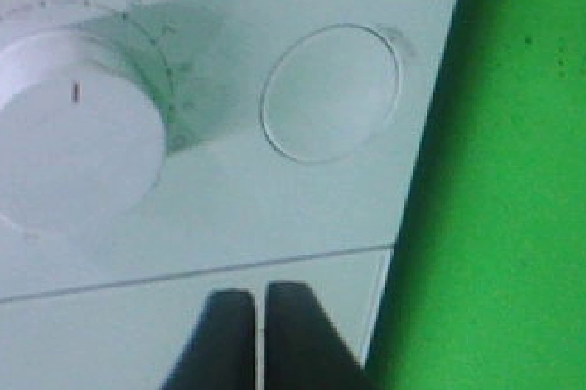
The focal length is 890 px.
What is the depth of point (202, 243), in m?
0.204
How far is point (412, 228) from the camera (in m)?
0.242
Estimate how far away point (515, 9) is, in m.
0.204
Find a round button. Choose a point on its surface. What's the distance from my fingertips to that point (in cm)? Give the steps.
Where the fingertips would meet: at (242, 350), depth ≈ 12.0 cm
Round button: at (330, 93), depth ≈ 19.3 cm
Forward = object depth − fingertip depth = 19.3 − 12.0 = 7.3 cm
Right of the fingertips ≈ 1.9 cm
Down from the fingertips ≈ -3.7 cm
Total distance = √(forward² + right² + down²) = √(7.3² + 1.9² + (-3.7)²) = 8.4 cm
